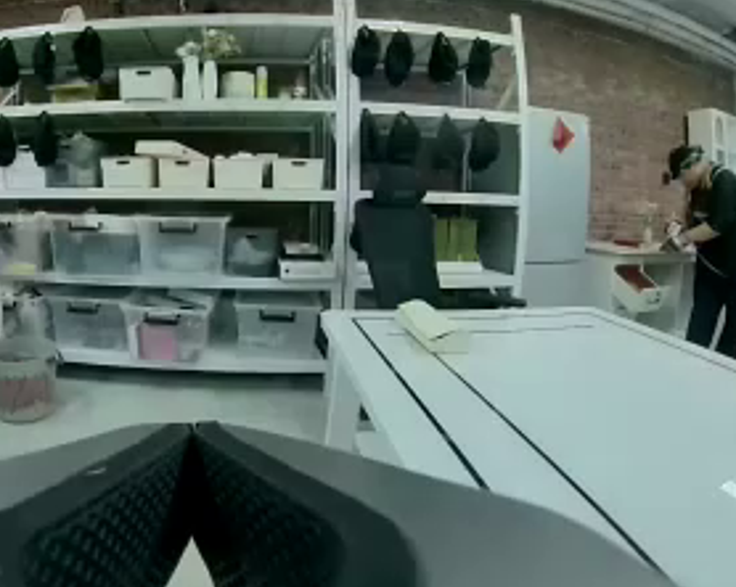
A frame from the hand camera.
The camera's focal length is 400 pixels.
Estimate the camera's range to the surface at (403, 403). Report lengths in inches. 17.3 inches
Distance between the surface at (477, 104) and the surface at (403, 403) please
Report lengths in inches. 105.5 inches
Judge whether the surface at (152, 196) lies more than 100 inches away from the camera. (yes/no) No
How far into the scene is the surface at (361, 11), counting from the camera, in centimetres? 236.6 centimetres
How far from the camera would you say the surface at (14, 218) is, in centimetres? 129.3 centimetres
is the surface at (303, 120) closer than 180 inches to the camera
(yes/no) Yes
